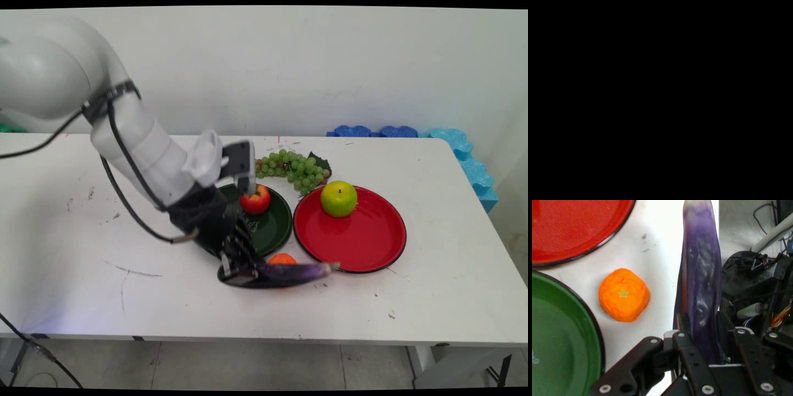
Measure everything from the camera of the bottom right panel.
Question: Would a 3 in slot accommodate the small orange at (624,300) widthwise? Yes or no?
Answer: Yes.

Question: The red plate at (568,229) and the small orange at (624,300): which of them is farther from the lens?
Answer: The red plate.

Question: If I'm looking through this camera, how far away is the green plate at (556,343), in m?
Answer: 0.29 m.

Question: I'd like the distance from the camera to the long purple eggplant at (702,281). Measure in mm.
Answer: 182 mm.

